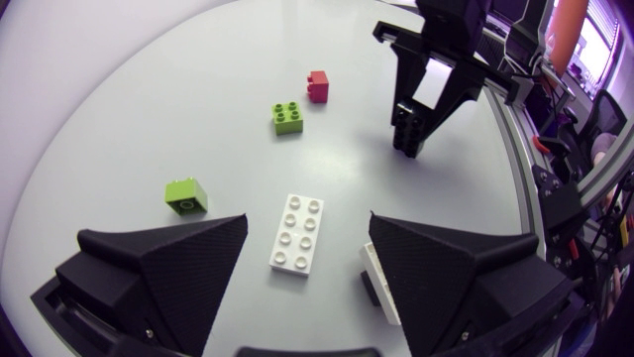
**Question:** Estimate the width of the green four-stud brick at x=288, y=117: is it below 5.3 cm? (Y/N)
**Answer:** Y

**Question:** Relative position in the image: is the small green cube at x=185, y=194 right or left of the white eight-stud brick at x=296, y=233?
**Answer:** left

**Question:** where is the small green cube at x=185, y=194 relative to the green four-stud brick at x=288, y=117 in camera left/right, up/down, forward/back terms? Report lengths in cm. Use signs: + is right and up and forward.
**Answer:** (-8.4, -7.7, -7.3)

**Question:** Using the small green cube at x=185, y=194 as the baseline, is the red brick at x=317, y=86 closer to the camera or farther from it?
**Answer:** farther

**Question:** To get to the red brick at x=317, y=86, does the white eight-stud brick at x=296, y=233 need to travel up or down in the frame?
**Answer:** up

